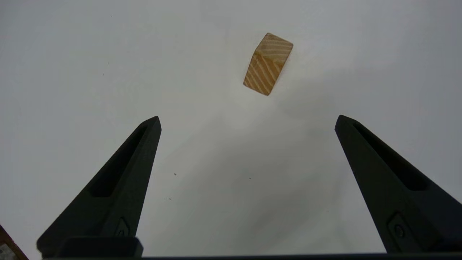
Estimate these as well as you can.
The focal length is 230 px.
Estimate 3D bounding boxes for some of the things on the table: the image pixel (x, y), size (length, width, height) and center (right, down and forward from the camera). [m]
1. wooden block: [267, 60], [0.047, 0.025, 0.024], [0.030, -0.054, 0.188] m

